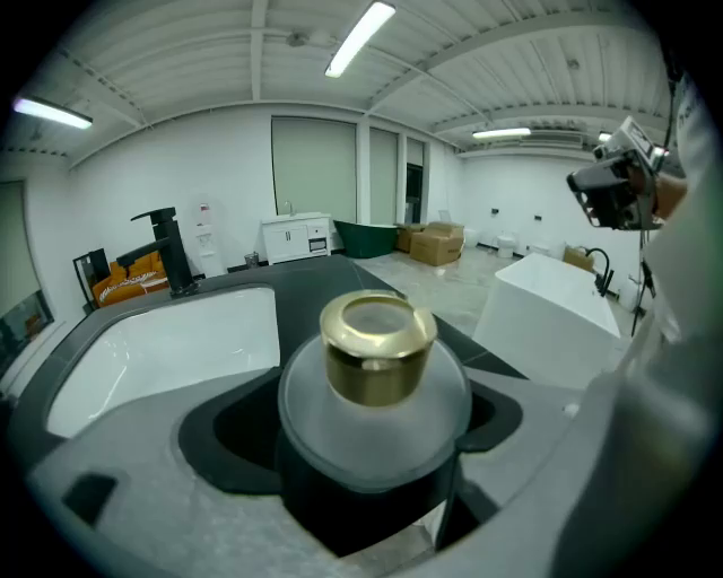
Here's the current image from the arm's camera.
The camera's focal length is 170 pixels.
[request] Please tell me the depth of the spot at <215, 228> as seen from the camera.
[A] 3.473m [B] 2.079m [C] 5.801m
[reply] B
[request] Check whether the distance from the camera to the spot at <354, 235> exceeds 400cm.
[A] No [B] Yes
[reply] A
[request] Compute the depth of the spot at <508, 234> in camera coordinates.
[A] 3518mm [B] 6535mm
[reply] A
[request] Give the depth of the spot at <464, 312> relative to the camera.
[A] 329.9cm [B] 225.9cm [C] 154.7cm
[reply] C
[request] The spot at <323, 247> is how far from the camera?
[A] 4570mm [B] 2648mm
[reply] B
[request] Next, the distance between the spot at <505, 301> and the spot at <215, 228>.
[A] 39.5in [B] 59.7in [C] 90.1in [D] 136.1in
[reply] D
